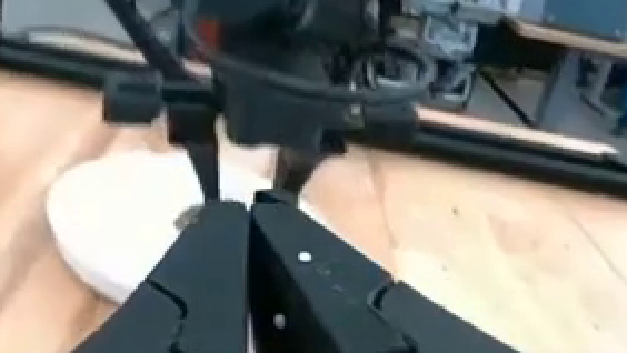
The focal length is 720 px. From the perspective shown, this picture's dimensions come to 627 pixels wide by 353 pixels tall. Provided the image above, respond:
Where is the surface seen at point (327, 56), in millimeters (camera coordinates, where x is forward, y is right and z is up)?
(367, 6, 61)

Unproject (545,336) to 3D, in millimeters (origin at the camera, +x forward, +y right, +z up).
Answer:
(496, 140, -97)

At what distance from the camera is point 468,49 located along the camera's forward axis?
88.00 inches

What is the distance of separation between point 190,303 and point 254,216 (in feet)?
0.08

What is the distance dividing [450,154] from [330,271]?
69.1 cm

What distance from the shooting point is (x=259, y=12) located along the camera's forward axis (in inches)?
12.23

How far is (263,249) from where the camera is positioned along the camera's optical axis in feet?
0.28

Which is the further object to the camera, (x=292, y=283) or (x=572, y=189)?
(x=572, y=189)

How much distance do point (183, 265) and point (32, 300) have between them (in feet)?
1.13

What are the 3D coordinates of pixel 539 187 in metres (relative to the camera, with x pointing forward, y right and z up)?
(0.748, 0.210, -0.008)

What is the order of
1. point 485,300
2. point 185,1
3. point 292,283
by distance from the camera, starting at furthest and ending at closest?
point 485,300, point 185,1, point 292,283

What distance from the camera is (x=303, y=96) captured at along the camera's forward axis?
1.139 ft

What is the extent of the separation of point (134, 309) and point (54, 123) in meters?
0.58

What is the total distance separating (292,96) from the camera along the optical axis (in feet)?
1.14

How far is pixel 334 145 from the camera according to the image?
0.42 meters

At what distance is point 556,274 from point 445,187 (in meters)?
0.14

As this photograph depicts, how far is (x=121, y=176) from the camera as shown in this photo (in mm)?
515

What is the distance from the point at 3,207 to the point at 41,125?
0.15 m

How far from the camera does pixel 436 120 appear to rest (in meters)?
0.83

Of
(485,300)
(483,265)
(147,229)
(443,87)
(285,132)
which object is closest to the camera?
(285,132)

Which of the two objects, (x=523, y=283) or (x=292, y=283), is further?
(x=523, y=283)

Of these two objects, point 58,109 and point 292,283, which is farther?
point 58,109

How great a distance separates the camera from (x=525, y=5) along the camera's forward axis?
7.374 feet
